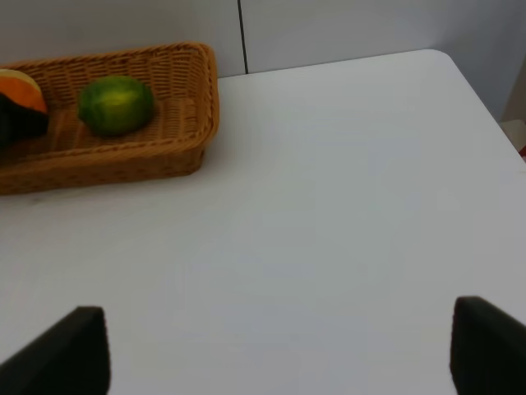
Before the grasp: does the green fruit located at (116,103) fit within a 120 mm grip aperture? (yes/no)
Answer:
yes
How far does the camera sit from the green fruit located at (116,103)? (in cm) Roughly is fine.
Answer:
55 cm
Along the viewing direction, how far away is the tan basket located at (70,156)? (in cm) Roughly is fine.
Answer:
49 cm
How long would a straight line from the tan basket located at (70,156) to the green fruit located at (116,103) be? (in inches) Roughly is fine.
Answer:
3 in
